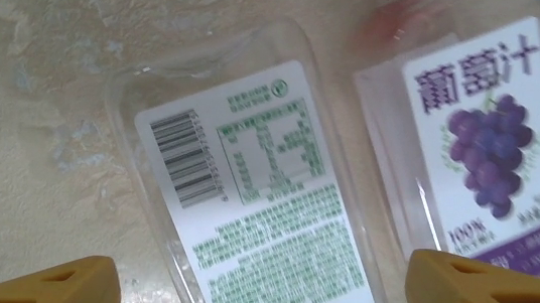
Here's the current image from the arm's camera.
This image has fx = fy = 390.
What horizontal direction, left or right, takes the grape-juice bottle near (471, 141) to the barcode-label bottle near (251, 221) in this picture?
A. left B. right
A.
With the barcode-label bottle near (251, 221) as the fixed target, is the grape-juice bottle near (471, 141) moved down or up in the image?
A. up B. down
B.
